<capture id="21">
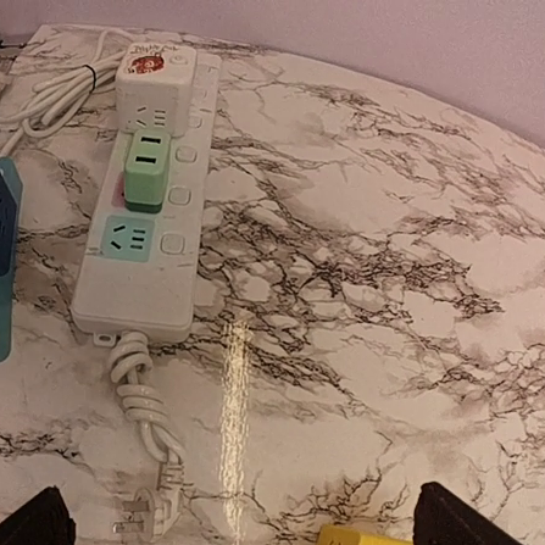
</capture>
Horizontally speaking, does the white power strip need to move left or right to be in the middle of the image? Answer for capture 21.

right

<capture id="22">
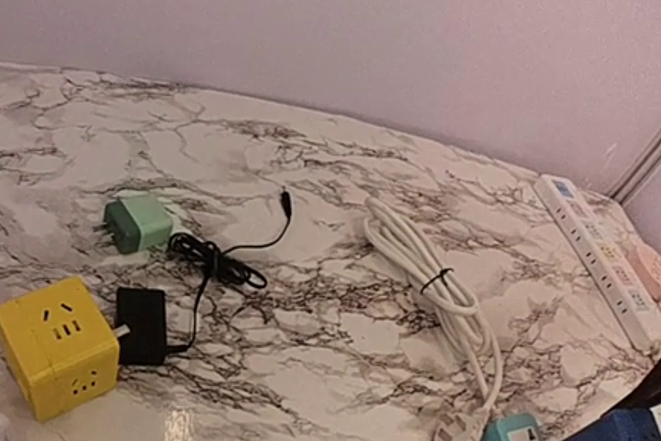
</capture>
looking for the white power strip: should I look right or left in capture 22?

right

